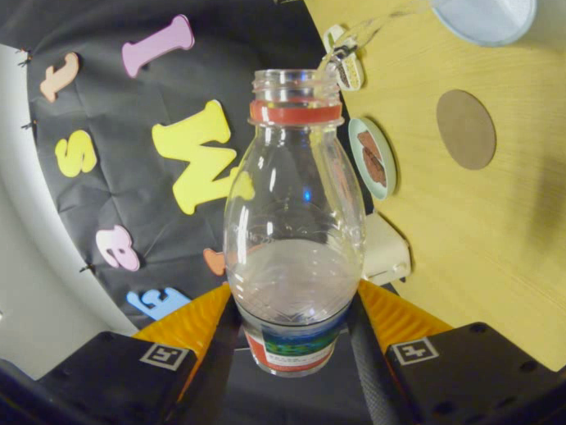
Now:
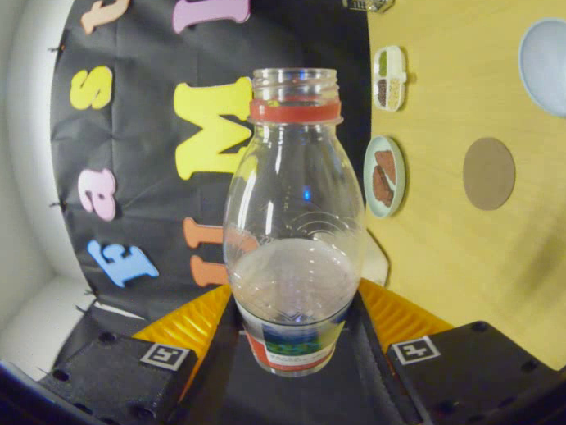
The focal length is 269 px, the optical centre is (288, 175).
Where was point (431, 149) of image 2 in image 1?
[404, 119]
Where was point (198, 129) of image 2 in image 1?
[186, 163]
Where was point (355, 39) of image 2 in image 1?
[304, 31]
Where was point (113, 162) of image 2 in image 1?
[121, 217]
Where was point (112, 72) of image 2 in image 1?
[89, 133]
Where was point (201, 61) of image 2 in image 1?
[165, 97]
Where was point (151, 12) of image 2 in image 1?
[102, 64]
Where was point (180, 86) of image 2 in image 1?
[155, 128]
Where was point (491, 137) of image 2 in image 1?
[454, 89]
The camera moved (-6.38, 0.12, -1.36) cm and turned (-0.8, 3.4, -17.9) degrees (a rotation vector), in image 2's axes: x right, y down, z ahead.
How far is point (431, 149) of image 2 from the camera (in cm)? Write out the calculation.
Match in image 1: (404, 119)
Lens distortion: too large to triangulate
Depth by eye ~ 43.3 cm
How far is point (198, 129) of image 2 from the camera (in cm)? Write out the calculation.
Match in image 1: (186, 163)
Lens distortion: too large to triangulate
Depth by eye ~ 91.2 cm
